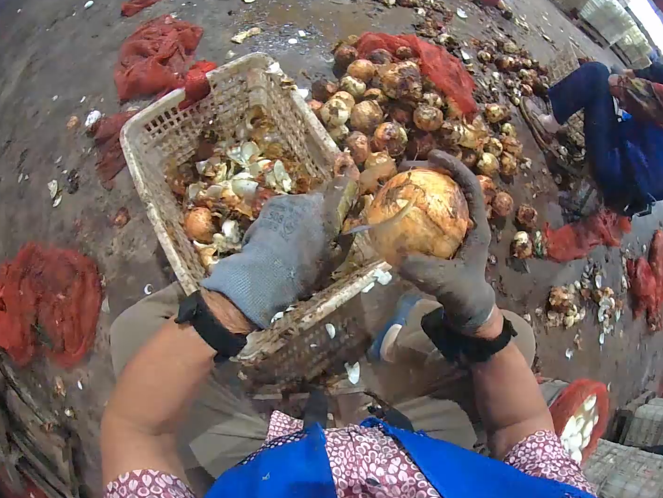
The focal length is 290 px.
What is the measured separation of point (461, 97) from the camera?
0.743 m

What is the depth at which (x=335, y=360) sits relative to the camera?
708 mm

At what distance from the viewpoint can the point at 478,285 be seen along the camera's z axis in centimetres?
23.0

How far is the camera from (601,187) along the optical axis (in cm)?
90.1

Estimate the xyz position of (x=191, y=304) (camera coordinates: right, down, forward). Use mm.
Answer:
(-119, 46, 218)

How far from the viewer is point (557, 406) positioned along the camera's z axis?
44.7cm

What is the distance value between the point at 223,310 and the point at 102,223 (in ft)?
2.421

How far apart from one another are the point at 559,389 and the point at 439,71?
3.255 feet

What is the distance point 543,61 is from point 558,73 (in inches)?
7.51

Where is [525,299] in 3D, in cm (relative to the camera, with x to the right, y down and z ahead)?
(66.1, 17.9, 81.5)

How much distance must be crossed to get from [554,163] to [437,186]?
3.793 ft

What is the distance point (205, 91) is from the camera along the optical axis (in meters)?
0.500

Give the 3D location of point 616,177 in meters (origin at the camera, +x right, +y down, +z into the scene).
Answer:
(1.426, -0.365, 0.871)

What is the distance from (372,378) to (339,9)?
1341 mm

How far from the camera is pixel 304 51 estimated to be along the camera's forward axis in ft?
2.683

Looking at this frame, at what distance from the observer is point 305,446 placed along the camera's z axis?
9.08 inches

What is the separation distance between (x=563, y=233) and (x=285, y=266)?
1136mm

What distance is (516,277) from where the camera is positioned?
2.700 ft
